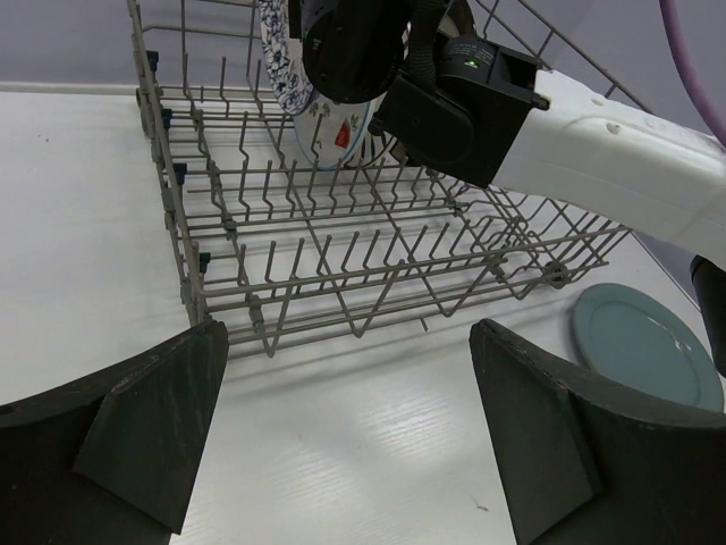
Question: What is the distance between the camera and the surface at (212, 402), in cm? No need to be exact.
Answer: ~14 centimetres

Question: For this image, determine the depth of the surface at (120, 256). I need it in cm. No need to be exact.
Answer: ~45 centimetres

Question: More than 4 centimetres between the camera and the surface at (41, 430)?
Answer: yes

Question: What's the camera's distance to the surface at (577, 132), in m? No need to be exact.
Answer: ~0.23 metres

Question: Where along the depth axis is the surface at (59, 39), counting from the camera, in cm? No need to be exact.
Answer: ~54 centimetres

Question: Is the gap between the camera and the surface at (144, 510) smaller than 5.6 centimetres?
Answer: no

